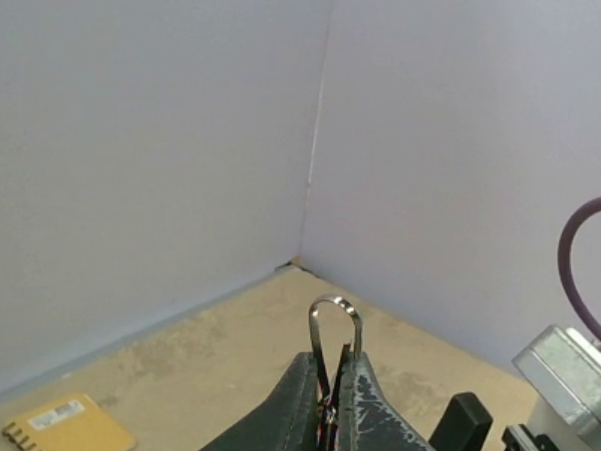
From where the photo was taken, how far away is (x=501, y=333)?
0.804 m

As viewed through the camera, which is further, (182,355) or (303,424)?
(182,355)

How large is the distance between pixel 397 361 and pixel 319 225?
0.303 metres

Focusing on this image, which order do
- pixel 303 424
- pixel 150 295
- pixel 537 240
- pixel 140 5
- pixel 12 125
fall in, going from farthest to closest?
pixel 150 295 > pixel 537 240 > pixel 140 5 > pixel 12 125 > pixel 303 424

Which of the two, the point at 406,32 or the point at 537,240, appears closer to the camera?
the point at 537,240

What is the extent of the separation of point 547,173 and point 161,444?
55.4 centimetres

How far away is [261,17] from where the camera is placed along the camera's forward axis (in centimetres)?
78.3

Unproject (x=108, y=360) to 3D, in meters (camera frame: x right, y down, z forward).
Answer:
(-0.228, 0.162, 0.714)

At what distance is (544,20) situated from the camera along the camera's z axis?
0.682m

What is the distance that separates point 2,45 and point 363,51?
0.475m

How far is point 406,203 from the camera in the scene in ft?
2.840

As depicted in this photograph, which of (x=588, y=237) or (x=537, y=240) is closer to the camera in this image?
(x=588, y=237)

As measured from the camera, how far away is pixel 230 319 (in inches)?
32.30

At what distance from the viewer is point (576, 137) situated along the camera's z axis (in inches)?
26.90

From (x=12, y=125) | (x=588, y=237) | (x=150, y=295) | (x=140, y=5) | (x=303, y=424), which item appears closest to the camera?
(x=303, y=424)

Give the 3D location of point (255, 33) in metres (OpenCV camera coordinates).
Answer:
(-0.056, -0.247, 0.785)

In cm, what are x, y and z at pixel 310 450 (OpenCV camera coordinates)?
(0.2, 3.6, 9.1)

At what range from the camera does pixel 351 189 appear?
930 mm

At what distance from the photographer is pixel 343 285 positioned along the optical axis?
0.982 metres

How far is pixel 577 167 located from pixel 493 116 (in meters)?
0.127

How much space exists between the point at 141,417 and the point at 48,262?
0.197 metres

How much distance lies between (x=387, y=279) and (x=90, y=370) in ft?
1.477

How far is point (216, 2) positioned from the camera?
721mm
